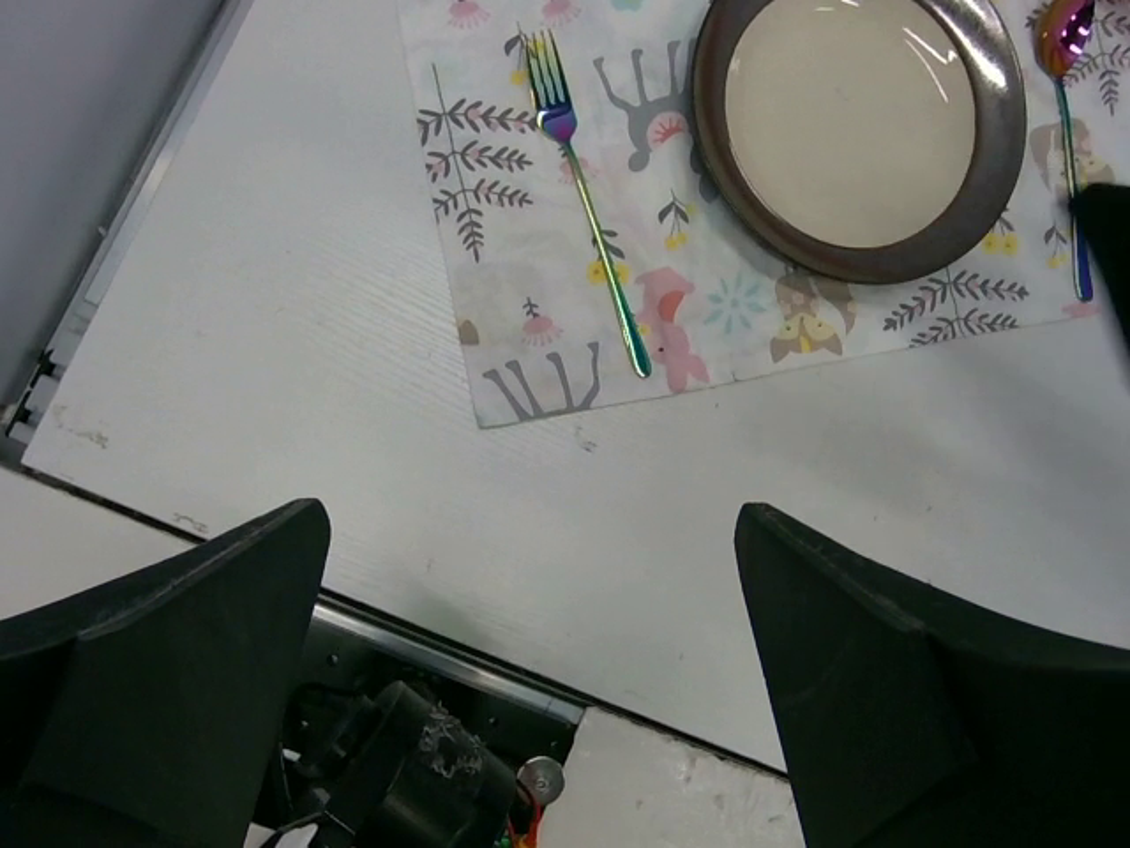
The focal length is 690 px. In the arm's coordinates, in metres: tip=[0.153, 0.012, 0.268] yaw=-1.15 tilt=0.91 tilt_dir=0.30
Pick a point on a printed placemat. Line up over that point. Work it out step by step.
Printed placemat: at (742, 301)
Where the gripper would land: (480, 470)
Offset right in the image ≈ 0.164 m
Offset up in the image ≈ 0.106 m
Image right, in the arm's axes = (cos(yaw), sin(yaw)) = (cos(-1.15), sin(-1.15)) = (0.408, -0.913)
Image up, in the arm's axes = (-sin(yaw), cos(yaw)) = (0.913, 0.408)
Move = offset right · image right + offset up · image up = 0.164 · (0.408, -0.913) + 0.106 · (0.913, 0.408) = (0.164, -0.106) m
New position = tip + move = (0.153, 0.012) + (0.164, -0.106) = (0.317, -0.094) m
Distance to move = √(0.164² + (-0.106)²) = 0.195 m
Already lined up (within 0.02 m)? 0.195 ≥ 0.02, so no
